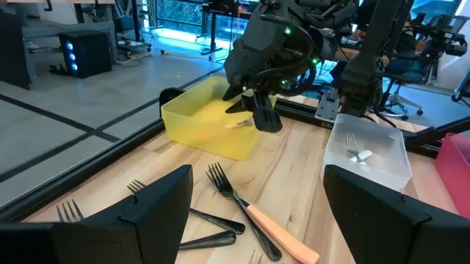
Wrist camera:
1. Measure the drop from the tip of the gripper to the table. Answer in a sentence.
I'd estimate 19.9 centimetres.
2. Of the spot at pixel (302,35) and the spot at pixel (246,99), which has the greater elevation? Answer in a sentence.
The spot at pixel (302,35) is higher.
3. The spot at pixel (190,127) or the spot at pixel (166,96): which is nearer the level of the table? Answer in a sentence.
It's the spot at pixel (166,96).
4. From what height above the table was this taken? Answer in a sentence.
It's 27.1 centimetres up.
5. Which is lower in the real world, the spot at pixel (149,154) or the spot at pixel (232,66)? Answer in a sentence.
It's the spot at pixel (149,154).
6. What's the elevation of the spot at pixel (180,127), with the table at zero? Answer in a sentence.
It's 3.7 centimetres up.
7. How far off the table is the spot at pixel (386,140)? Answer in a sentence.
Its height is 3.7 centimetres.
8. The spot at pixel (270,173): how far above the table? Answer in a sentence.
Its height is 0.0 centimetres.
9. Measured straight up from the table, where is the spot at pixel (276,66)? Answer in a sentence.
It's 17.5 centimetres up.
